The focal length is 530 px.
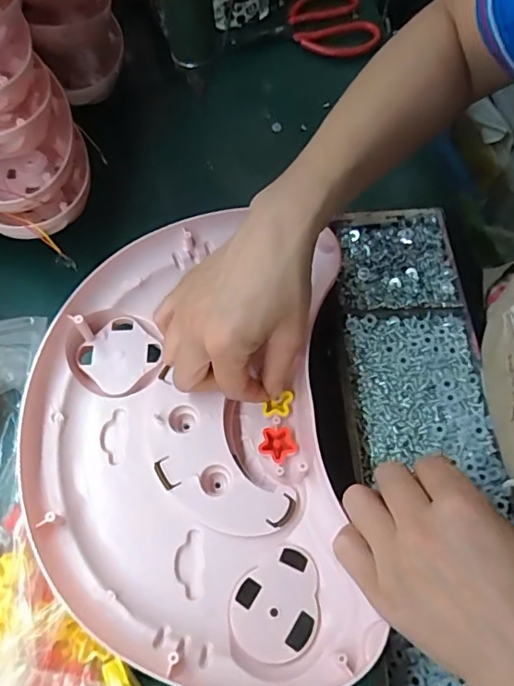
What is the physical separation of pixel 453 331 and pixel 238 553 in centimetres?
23.1

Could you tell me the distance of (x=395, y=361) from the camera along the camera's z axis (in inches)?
16.12

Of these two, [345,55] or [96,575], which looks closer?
[96,575]

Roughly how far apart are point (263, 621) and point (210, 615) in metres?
0.03

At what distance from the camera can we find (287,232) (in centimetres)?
32.6

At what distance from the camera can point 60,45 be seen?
1.715 feet

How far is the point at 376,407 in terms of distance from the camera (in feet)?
1.29

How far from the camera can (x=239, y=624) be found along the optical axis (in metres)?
0.32

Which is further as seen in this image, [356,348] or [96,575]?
[356,348]

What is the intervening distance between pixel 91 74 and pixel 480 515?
605 millimetres

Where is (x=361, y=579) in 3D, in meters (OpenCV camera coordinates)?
(0.055, 0.125, 0.283)

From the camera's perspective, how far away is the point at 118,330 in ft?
1.39

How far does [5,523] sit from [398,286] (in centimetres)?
35.4

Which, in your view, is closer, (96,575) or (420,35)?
(96,575)

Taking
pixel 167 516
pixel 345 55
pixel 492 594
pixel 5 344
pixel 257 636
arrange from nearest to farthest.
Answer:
pixel 492 594 < pixel 257 636 < pixel 167 516 < pixel 5 344 < pixel 345 55

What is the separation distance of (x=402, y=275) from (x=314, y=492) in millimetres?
198

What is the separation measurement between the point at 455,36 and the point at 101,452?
0.38 metres

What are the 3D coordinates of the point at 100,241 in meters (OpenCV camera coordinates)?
(-0.169, -0.109, 0.570)

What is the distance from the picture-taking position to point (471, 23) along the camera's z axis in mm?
370

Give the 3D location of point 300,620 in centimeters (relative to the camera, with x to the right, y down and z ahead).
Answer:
(2.7, 17.0, 32.8)

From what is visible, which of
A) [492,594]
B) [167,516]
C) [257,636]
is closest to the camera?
[492,594]

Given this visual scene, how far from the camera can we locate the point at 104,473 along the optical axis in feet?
1.21

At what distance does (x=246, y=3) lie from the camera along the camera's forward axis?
2.148 ft
